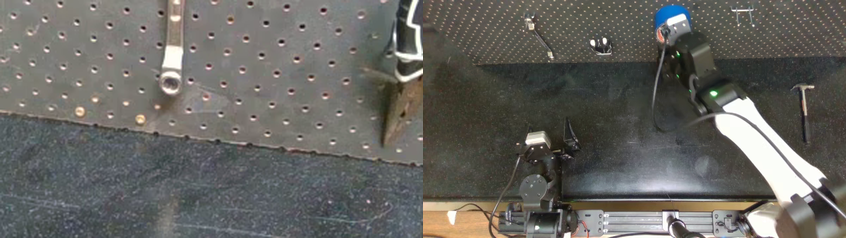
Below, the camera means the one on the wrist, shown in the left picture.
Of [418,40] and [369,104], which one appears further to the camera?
[369,104]

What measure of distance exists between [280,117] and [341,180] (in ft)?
0.217

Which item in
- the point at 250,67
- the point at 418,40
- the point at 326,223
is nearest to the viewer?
the point at 418,40

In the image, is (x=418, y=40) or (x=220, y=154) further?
(x=220, y=154)

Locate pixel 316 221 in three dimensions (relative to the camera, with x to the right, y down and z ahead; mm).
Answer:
(70, 69, 319)

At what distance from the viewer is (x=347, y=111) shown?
361mm

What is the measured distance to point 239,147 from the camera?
381 millimetres

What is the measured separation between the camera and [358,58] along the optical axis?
33.9 cm

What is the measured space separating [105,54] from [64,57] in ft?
0.114

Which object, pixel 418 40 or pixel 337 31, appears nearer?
pixel 418 40

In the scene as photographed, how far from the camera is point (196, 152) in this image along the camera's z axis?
14.52 inches

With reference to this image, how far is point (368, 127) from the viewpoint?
14.37 inches

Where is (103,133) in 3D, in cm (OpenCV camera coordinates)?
(-9.1, 1.1, 38.0)

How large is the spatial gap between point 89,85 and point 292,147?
17.3cm

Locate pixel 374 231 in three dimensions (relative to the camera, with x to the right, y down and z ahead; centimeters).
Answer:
(10.7, 7.4, 31.7)

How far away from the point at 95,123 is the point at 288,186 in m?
0.167

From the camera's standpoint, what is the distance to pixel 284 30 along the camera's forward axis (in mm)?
333

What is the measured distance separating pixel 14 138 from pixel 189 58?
0.516 feet

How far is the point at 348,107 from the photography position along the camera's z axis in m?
0.358

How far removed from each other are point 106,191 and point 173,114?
8.7 cm

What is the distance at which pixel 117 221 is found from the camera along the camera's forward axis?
0.999 feet

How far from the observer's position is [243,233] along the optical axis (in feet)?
1.005

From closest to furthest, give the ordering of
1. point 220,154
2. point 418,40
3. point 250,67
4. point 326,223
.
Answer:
1. point 418,40
2. point 326,223
3. point 250,67
4. point 220,154
